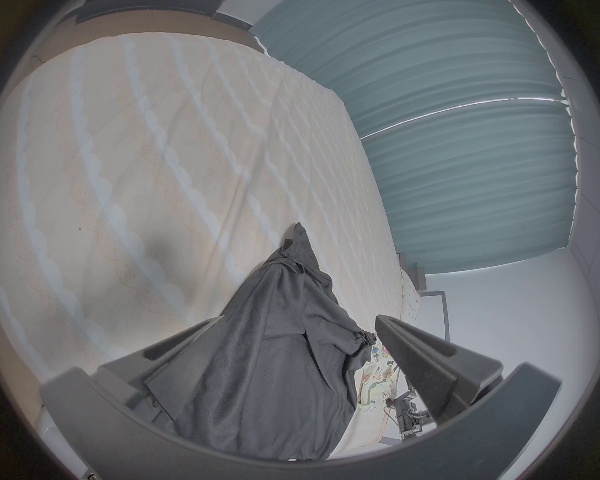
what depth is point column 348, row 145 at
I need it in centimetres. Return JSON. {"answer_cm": 66.7}
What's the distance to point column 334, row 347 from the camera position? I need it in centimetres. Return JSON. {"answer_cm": 30.7}
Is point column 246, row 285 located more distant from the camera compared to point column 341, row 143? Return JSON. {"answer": false}
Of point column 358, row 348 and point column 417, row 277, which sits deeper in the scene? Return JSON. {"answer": "point column 417, row 277"}
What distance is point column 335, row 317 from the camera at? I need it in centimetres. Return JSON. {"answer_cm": 30.5}
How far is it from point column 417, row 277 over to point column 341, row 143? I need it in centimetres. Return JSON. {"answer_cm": 178.1}
